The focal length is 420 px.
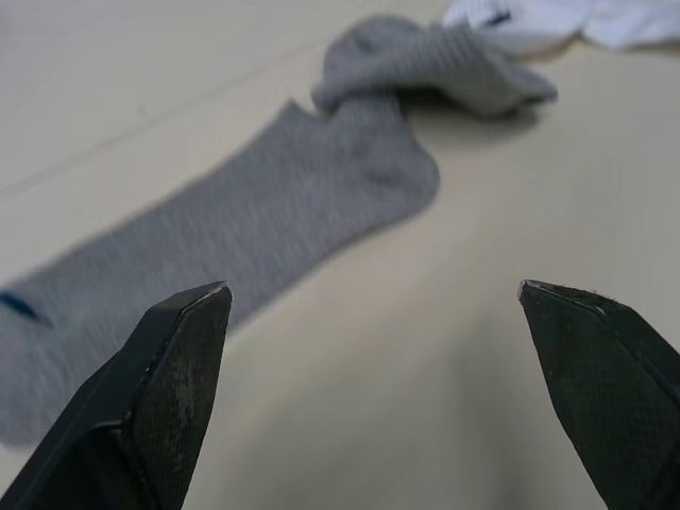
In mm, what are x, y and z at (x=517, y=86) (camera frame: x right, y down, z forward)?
(76, -71, 178)

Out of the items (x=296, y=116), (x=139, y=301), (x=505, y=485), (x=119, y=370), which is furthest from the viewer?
(x=296, y=116)

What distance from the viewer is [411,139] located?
0.192m

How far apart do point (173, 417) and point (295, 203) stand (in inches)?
4.80

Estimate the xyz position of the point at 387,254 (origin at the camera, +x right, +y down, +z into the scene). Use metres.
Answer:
(0.018, 0.000, 0.165)

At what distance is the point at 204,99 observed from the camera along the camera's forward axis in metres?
0.254

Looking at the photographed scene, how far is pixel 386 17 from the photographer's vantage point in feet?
0.911

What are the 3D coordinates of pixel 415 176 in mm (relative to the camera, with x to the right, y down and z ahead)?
(33, -33, 183)

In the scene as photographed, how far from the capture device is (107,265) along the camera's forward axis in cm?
16.7

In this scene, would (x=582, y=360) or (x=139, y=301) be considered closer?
(x=582, y=360)

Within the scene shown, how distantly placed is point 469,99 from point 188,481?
0.182m

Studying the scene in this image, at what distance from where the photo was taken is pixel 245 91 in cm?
25.3

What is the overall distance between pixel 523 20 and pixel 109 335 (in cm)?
26.5

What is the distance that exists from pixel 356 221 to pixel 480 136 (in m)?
0.079

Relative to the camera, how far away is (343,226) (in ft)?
0.560

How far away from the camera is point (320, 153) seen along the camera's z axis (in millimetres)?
193

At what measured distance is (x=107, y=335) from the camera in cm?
14.3

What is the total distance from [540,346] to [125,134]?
0.794 feet

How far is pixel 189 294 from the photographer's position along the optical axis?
88 millimetres

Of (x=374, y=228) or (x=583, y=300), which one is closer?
(x=583, y=300)

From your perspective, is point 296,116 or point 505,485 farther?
point 296,116

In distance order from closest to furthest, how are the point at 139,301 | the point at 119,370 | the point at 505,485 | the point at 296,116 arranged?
the point at 119,370
the point at 505,485
the point at 139,301
the point at 296,116

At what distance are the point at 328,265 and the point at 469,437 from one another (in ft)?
0.269
